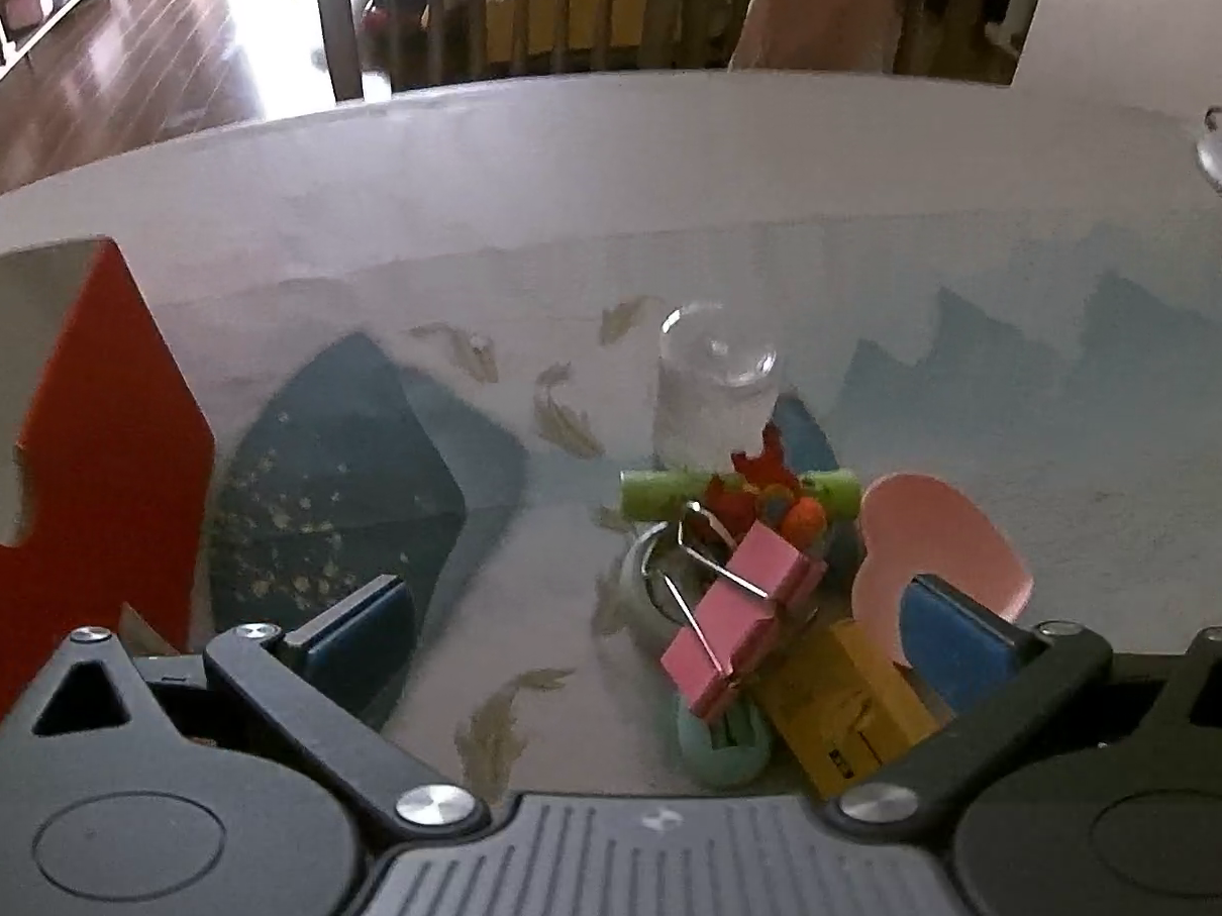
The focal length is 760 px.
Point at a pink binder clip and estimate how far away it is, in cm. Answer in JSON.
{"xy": [765, 578], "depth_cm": 19.2}
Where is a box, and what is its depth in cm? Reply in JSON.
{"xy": [35, 441], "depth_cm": 14.6}
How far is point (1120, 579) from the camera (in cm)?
26.4
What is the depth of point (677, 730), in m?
0.221
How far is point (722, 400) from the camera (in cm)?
22.5
